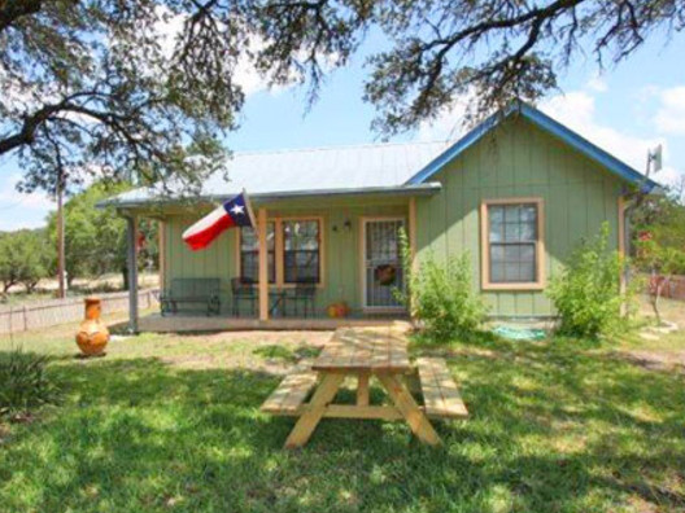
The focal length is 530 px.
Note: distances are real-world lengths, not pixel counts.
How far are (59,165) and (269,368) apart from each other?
4.32 metres

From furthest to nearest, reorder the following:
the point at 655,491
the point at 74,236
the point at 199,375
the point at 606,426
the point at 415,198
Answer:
the point at 74,236, the point at 415,198, the point at 199,375, the point at 606,426, the point at 655,491

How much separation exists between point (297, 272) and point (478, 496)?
9.40 metres

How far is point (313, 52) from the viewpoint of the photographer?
272 inches

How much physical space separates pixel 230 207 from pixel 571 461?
751 cm

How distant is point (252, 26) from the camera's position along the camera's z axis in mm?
6703

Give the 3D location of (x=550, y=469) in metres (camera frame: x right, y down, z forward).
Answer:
(1.43, 1.49, 3.82)

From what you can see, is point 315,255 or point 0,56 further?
point 315,255

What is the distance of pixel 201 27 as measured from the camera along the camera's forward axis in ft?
21.7

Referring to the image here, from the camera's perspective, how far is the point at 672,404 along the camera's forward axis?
5.60 meters

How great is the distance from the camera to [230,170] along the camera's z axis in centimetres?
1367

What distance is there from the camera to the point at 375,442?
4.25 metres

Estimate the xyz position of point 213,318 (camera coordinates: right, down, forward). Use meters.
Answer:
(-2.99, 1.42, 11.83)

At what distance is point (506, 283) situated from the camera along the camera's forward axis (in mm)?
10831

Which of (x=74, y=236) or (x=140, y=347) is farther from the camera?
(x=74, y=236)

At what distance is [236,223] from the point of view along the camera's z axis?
10.1 metres

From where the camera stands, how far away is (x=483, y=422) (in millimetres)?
4777

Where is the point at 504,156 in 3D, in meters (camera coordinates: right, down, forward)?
(3.07, -1.93, 10.75)

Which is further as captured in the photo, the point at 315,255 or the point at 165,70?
the point at 315,255

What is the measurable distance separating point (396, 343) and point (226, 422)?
174cm

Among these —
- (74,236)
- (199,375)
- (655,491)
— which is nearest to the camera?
(655,491)

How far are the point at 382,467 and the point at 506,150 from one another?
830 centimetres

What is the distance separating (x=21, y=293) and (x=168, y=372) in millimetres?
34337
